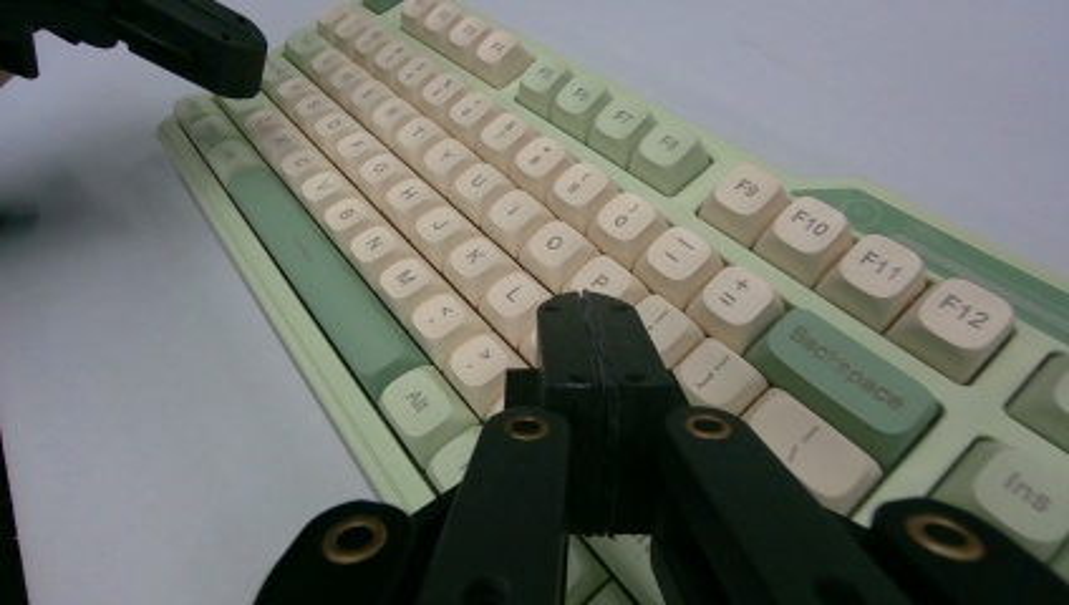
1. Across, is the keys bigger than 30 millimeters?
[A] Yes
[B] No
B
